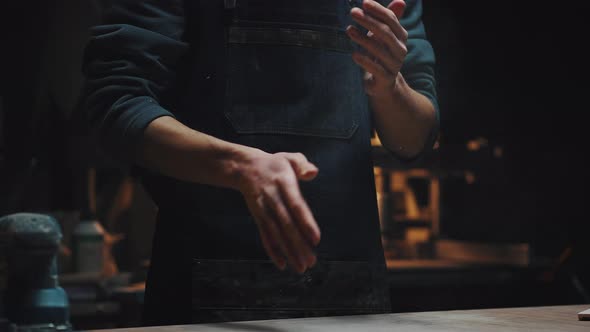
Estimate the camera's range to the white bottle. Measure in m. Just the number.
4.48

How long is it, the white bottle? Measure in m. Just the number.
0.17

